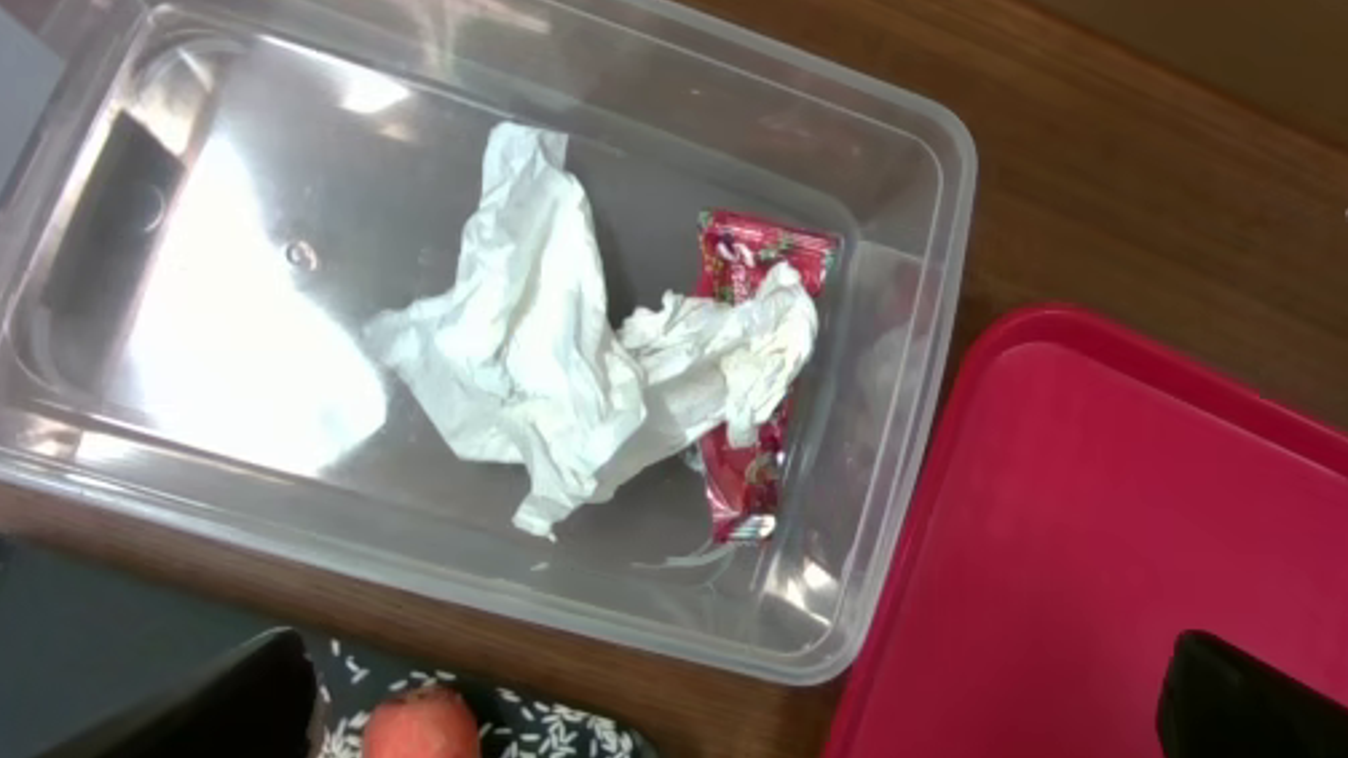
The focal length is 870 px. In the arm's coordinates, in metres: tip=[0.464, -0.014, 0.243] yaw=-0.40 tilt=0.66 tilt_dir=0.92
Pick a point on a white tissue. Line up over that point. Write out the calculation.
White tissue: at (564, 397)
Going straight down, the gripper lands at: (622, 568)
Gap right in the image: about -0.023 m
Gap up in the image: about 0.061 m
Image right, in the arm's axes = (cos(yaw), sin(yaw)) = (cos(-0.40), sin(-0.40)) = (0.921, -0.389)
Image up, in the arm's axes = (-sin(yaw), cos(yaw)) = (0.389, 0.921)
Move = gap right * image right + gap up * image up = -0.023 * (0.921, -0.389) + 0.061 * (0.389, 0.921) = (0.003, 0.065) m
Goal = tip + move = (0.464, -0.014) + (0.003, 0.065) = (0.467, 0.051) m
Distance to move = sqrt(0.003^2 + 0.065^2) = 0.065 m
Lined up already (within 0.02 m)? 0.065 >= 0.02, so no
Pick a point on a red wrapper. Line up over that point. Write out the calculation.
Red wrapper: at (749, 245)
Going straight down, the gripper lands at: (622, 568)
Gap right in the image: about 0.045 m
Gap up in the image: about 0.127 m
Image right, in the arm's axes = (cos(yaw), sin(yaw)) = (cos(-0.40), sin(-0.40)) = (0.921, -0.389)
Image up, in the arm's axes = (-sin(yaw), cos(yaw)) = (0.389, 0.921)
Move = gap right * image right + gap up * image up = 0.045 * (0.921, -0.389) + 0.127 * (0.389, 0.921) = (0.091, 0.099) m
Goal = tip + move = (0.464, -0.014) + (0.091, 0.099) = (0.555, 0.085) m
Distance to move = sqrt(0.091^2 + 0.099^2) = 0.134 m
Lined up already (within 0.02 m)? 0.134 >= 0.02, so no
